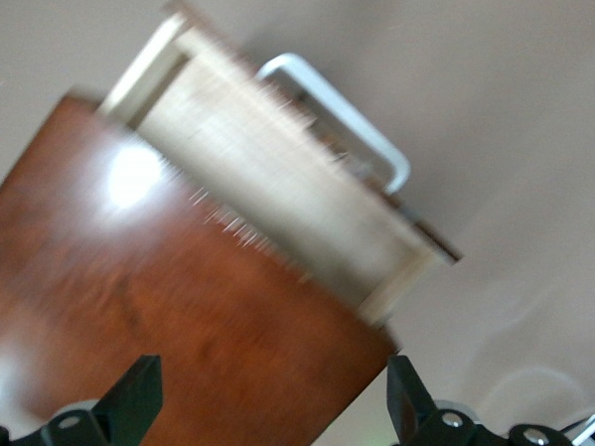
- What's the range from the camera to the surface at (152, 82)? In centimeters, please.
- 34 centimeters.
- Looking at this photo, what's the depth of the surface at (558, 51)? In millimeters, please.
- 494 millimeters.
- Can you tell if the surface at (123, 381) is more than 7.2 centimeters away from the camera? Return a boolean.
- True
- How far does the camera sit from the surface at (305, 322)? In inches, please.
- 13 inches.
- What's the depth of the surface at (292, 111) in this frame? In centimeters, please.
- 32 centimeters.
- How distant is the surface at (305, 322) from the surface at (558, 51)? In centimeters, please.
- 48 centimeters.
